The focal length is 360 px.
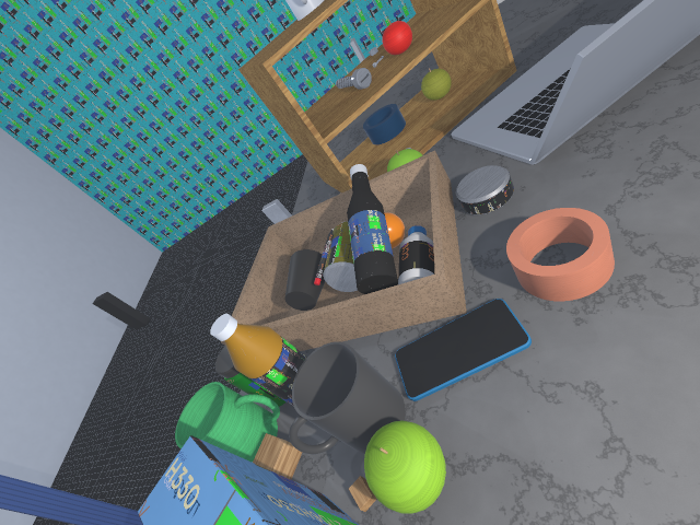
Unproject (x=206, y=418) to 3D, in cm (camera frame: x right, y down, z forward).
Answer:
(-20.8, 22.6, 52.4)

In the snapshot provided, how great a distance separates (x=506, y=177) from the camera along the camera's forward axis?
552mm

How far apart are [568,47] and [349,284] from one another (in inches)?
26.08

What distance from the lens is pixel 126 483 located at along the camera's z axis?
202.1 centimetres

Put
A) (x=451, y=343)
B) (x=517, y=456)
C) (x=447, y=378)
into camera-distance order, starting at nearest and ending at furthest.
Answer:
(x=517, y=456) → (x=447, y=378) → (x=451, y=343)

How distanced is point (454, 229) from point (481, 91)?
43.3 centimetres

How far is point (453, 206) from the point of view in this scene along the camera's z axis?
62.7 cm

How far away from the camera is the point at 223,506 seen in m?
0.242

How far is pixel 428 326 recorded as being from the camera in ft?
1.629

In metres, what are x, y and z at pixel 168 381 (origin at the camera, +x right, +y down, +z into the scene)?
(-1.240, 0.813, 2.474)

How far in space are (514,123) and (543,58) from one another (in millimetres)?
220

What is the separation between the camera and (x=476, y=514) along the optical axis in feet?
1.089

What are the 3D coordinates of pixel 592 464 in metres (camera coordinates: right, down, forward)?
(0.208, 0.173, 0.310)

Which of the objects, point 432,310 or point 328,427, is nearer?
point 328,427

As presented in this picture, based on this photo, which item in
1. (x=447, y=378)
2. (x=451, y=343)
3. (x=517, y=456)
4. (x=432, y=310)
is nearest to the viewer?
(x=517, y=456)

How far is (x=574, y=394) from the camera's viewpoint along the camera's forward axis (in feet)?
1.149

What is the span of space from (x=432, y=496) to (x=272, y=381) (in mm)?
223

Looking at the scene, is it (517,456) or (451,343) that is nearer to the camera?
(517,456)

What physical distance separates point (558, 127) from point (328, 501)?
22.19 inches

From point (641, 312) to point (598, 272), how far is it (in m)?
0.053

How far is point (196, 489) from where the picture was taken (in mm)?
265

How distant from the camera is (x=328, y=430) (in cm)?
38.3

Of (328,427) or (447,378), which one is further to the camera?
(447,378)
